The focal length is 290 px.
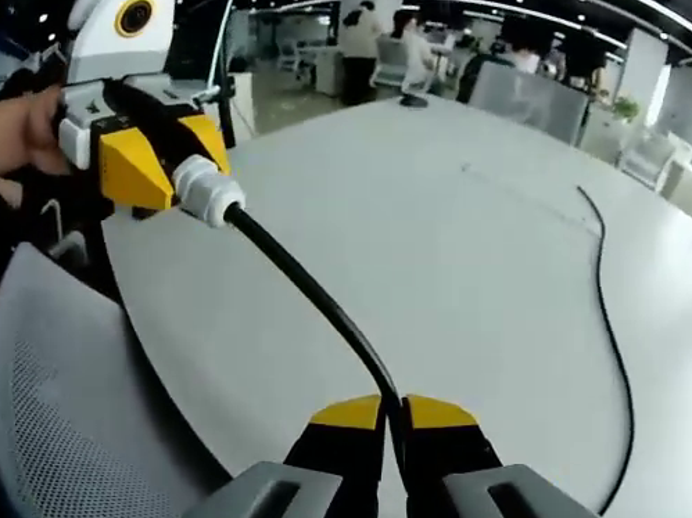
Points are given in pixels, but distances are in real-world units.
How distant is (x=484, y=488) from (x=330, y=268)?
0.969ft

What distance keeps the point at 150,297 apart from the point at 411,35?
9.569 feet

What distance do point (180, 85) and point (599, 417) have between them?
0.999 m

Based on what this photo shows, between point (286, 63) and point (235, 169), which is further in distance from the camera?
point (286, 63)

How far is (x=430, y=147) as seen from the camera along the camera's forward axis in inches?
23.61

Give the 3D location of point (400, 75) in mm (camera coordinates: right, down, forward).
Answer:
(464, -1748, 2363)

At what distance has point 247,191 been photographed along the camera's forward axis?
459 mm

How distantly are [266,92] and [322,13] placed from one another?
1.986 metres

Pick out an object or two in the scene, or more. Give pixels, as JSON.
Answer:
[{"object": "black cable", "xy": [318, 302]}, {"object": "white cable gland", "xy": [210, 200]}]

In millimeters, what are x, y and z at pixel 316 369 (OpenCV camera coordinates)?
(-27, 96, 243)

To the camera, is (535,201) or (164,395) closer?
(164,395)

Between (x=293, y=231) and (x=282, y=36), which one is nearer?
(x=293, y=231)

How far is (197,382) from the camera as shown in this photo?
22.9 centimetres

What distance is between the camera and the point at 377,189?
46.1 centimetres

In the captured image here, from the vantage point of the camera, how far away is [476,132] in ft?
2.342

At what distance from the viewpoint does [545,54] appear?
1.888m

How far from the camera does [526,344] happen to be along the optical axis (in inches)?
9.72

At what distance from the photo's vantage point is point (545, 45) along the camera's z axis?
183.7 cm
